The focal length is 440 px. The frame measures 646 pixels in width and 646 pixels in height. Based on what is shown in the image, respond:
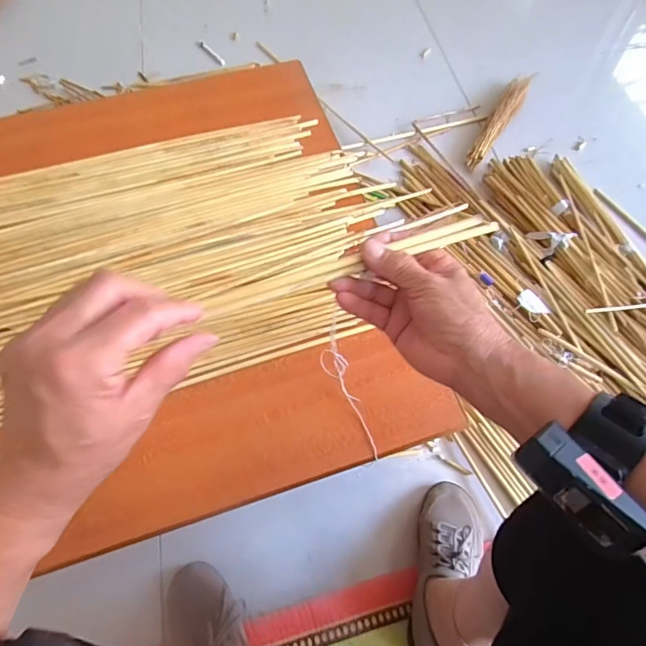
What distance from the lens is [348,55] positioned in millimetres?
1201

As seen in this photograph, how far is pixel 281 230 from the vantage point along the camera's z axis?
62.9cm

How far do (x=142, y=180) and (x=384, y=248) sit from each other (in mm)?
493

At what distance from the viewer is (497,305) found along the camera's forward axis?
857 millimetres

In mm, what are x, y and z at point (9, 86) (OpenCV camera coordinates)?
(-804, -607, 1122)

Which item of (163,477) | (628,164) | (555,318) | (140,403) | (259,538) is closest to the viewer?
(140,403)

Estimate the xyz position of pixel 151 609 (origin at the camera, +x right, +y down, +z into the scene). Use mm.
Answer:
(-246, 412, 629)

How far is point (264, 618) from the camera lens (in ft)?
2.086

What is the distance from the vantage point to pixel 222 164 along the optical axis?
2.240ft

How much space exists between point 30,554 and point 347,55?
131.3 centimetres

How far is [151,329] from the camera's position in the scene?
24.2 centimetres

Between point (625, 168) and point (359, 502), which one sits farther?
point (625, 168)

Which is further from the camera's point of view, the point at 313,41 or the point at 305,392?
the point at 313,41

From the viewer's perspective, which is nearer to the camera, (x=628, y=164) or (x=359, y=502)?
(x=359, y=502)

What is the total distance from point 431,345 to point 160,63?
1.212 metres

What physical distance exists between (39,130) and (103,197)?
0.656 ft

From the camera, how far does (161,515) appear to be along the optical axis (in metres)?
0.479

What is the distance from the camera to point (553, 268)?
86.6 centimetres

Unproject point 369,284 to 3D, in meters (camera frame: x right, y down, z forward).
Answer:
(0.038, -0.032, 0.361)

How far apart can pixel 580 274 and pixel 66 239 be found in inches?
35.28

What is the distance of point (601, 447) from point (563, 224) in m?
0.792

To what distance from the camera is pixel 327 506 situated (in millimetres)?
693

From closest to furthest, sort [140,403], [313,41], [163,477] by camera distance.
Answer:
[140,403]
[163,477]
[313,41]
